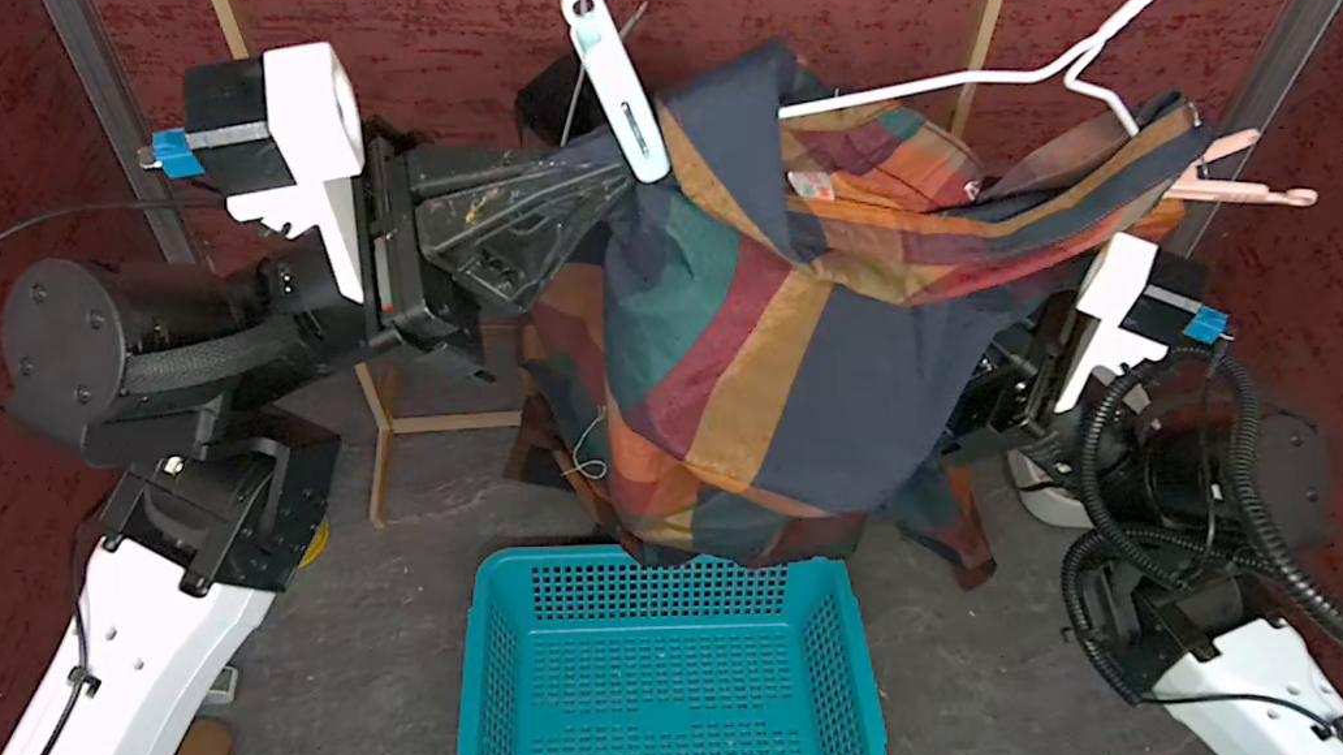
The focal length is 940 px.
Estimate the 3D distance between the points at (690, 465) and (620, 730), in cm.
54.4
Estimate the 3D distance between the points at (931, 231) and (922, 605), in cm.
66.0
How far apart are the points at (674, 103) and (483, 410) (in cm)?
83.3
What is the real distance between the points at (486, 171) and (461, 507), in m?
0.75
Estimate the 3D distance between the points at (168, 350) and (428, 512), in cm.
76.3
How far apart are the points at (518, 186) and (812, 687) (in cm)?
69.4
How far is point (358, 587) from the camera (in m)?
1.00
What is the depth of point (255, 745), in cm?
88.7
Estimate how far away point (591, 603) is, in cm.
93.8
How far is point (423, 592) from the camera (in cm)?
99.2
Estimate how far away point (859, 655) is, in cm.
84.2
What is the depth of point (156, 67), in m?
0.98
